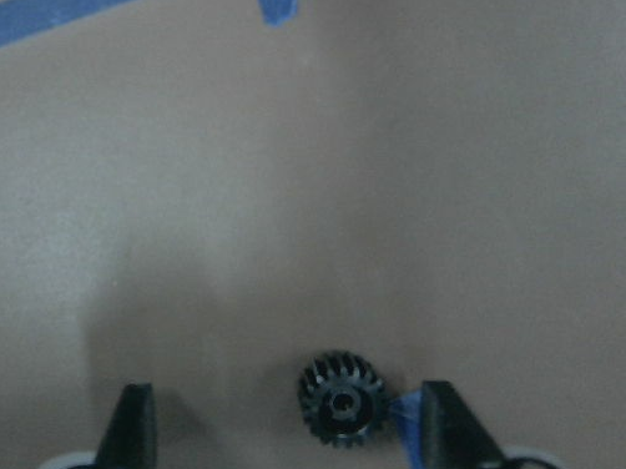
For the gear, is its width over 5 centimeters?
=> no
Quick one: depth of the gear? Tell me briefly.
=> About 15.0 centimeters from the camera.
